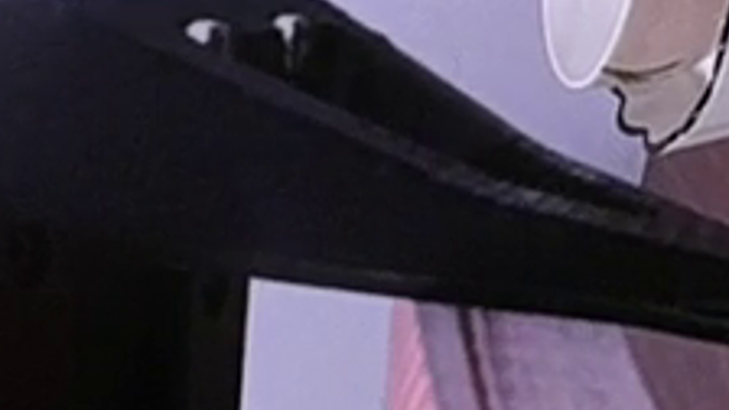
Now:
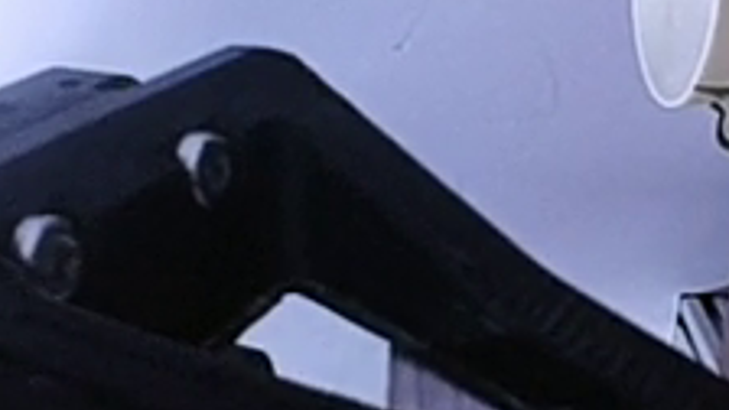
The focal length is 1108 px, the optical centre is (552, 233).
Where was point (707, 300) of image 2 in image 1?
hidden
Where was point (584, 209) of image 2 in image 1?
hidden
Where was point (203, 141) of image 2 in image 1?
moved
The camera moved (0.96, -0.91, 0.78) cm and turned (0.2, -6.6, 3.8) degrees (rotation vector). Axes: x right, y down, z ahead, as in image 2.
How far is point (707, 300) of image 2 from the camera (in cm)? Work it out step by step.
Match in image 1: hidden, so can't triangulate
Depth ≈ 63.5 cm
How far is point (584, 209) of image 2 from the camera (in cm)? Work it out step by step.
Match in image 1: hidden, so can't triangulate
Depth ≈ 60.8 cm
